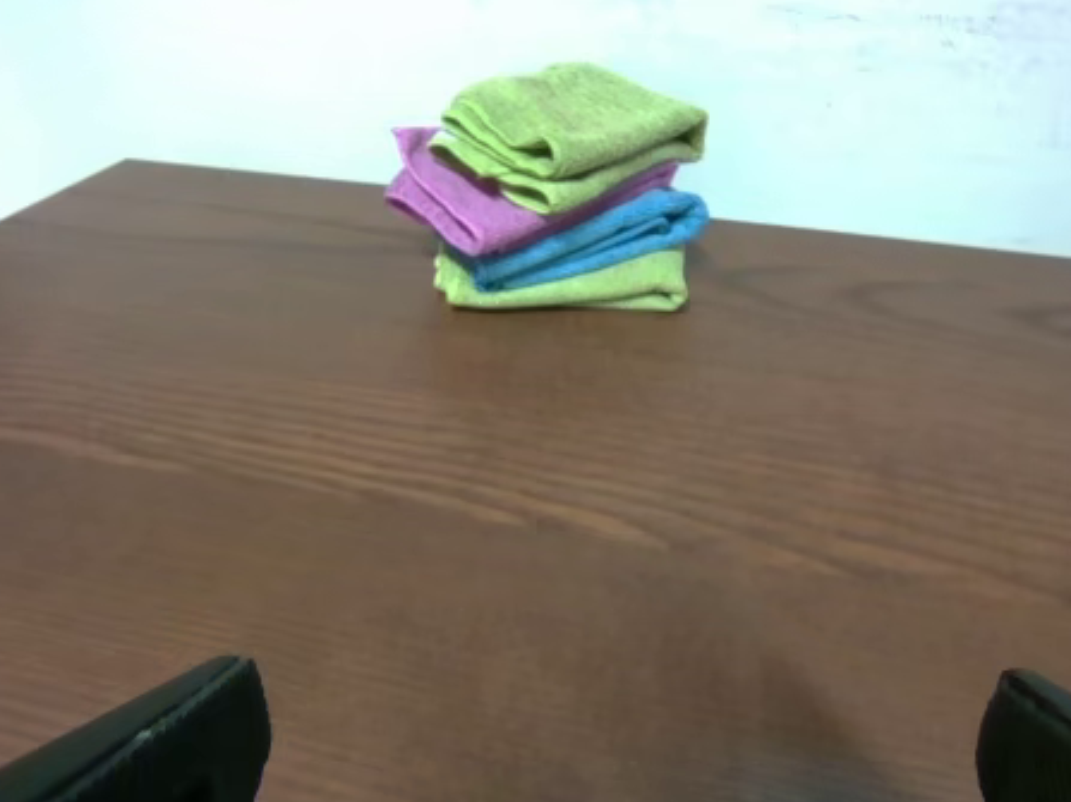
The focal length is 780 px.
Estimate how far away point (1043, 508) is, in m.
0.35
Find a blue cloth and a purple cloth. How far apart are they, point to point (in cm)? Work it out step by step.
Blue cloth: pixel (652, 223), depth ≈ 48.1 cm
Purple cloth: pixel (439, 197), depth ≈ 44.1 cm
Gap in the image plane ≈ 12.3 cm
Depth gap = 48.1 − 44.1 = 4.0 cm
Total distance = √(gap in the image plane² + depth gap²) = √(12.3² + 4.0²) = 12.9 cm
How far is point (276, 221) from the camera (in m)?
0.57
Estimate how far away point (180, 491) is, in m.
0.34
